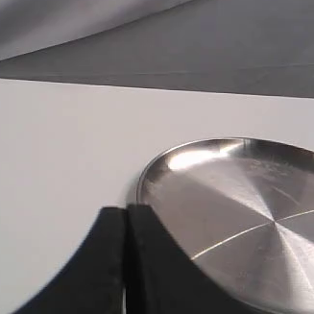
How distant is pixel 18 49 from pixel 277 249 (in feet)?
2.68

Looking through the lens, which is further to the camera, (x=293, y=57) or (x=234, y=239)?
(x=293, y=57)

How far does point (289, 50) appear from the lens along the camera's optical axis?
113.9 cm

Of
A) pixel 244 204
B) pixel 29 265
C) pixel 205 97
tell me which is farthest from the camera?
pixel 205 97

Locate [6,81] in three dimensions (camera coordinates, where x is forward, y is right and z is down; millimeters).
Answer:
(674, -220, -111)

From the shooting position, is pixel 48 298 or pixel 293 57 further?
pixel 293 57

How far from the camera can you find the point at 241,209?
0.46m

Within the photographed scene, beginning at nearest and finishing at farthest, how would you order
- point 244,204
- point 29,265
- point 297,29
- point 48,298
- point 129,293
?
point 48,298
point 129,293
point 29,265
point 244,204
point 297,29

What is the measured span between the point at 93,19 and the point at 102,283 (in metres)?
1.02

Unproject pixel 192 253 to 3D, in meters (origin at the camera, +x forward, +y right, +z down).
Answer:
(0.402, 0.029, 0.080)

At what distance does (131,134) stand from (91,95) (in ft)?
0.40

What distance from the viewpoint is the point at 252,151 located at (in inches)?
21.76

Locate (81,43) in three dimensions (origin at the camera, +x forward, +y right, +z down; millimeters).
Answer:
(1059, -171, -259)

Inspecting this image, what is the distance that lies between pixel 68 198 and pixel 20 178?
6.0cm

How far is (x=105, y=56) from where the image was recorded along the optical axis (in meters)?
1.08

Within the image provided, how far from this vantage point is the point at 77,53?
1.07 metres

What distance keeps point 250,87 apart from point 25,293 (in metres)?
0.93

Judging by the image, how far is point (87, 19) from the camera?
1030 millimetres

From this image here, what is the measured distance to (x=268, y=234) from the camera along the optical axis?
436mm

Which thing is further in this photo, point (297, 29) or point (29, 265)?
point (297, 29)

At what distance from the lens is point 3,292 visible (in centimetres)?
34.9

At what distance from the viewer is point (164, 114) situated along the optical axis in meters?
0.63

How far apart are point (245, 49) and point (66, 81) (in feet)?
1.41
